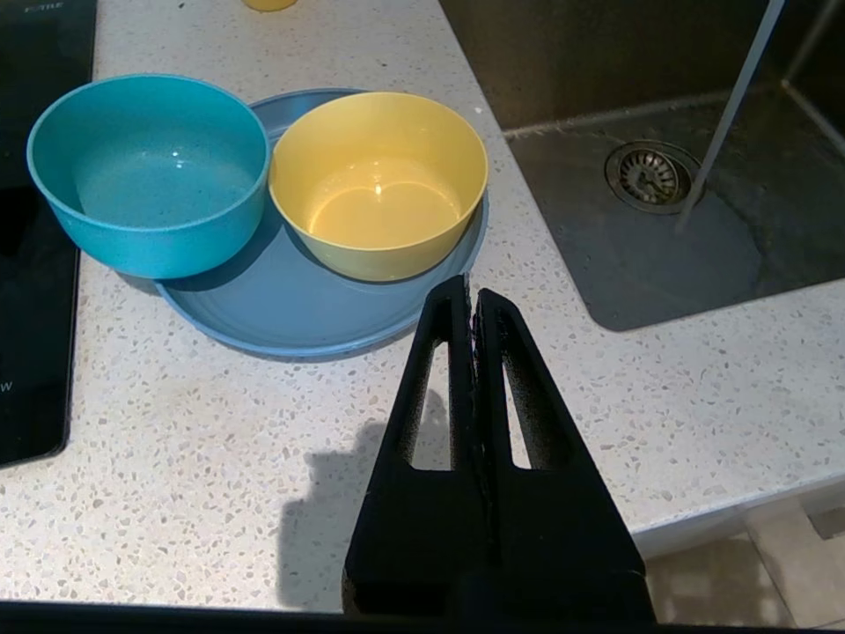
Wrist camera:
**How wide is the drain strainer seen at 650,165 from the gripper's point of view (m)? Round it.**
Approximately 0.10 metres.

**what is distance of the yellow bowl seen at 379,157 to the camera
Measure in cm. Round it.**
Approximately 36 centimetres.

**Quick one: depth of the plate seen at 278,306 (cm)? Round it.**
Looks like 32 centimetres.

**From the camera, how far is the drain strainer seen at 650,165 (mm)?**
The camera is 663 millimetres from the drain strainer seen at 650,165.

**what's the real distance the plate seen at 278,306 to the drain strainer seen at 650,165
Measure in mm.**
Around 519 millimetres.

